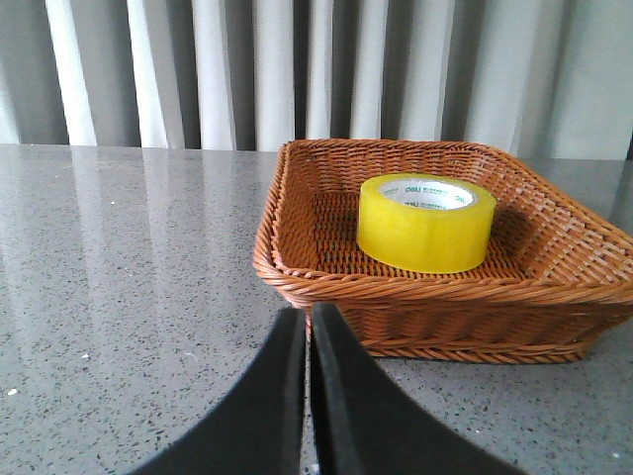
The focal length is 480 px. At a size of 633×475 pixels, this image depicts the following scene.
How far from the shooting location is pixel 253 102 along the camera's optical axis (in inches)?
30.89

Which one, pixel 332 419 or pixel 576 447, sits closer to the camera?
pixel 332 419

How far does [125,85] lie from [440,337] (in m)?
0.668

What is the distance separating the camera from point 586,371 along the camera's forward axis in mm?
293

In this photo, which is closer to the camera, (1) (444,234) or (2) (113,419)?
(2) (113,419)

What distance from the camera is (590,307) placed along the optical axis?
0.832ft

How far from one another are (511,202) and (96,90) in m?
0.612

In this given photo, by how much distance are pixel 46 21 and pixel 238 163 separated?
1.172ft

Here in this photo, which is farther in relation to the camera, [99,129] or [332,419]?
[99,129]

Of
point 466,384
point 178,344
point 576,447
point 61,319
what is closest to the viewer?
point 576,447

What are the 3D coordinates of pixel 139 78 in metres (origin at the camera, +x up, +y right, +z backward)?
(0.204, -0.264, -0.726)

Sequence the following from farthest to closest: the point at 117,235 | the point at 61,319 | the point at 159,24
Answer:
the point at 159,24 > the point at 117,235 > the point at 61,319

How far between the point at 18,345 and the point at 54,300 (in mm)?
54

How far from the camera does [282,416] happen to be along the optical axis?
0.069 meters

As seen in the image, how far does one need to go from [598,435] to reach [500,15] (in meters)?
0.612

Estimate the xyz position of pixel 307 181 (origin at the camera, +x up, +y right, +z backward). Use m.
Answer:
(0.038, -0.011, -0.543)

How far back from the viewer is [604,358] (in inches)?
11.96

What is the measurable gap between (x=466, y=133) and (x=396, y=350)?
56.9cm

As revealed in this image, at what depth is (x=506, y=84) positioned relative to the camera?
2.391ft

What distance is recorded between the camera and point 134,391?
0.885ft

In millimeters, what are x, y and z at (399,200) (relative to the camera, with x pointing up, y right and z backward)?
(14, 75, -443)

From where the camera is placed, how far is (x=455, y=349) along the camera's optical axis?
11.46 inches

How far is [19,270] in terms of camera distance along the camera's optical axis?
394 millimetres
